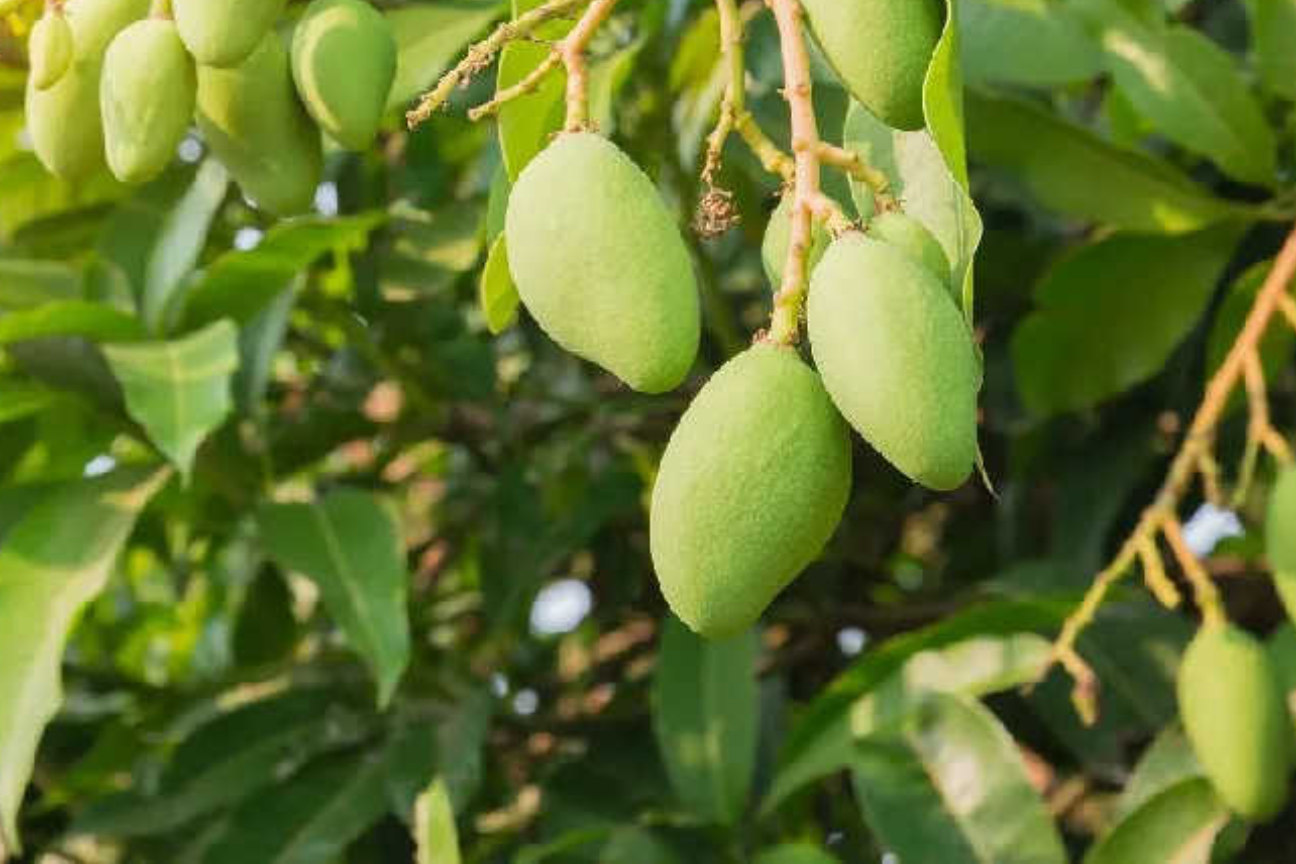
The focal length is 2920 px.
Figure out the depth difference between the spot at pixel column 352, row 35 and the closer cluster of mangoes at column 854, row 303
Answer in cm.
21.6 centimeters
Estimate the distance from the camera to the spot at pixel column 542, row 214. Answer in cm.
82.8 centimeters
Measure how far the cluster of mangoes at column 854, row 303 and the unripe mango fruit at column 745, row 489 are from each other. Answer in cm.
5.8 centimeters
What's the z-distance of the unripe mango fruit at column 745, row 489 from the camera in cm?
79.2 centimeters
Depth reading at the spot at pixel column 152, row 63 in cm?
96.9 centimeters
Next, the distance between the spot at pixel column 542, row 214 and the spot at pixel column 822, row 441. Answer in cm.
10.1 centimeters
Camera distance of the spot at pixel column 822, row 441 in cm?
80.3 centimeters
Checking: how far is the spot at pixel column 352, row 35 from the spot at pixel column 152, row 63 in cm?
7.4 centimeters
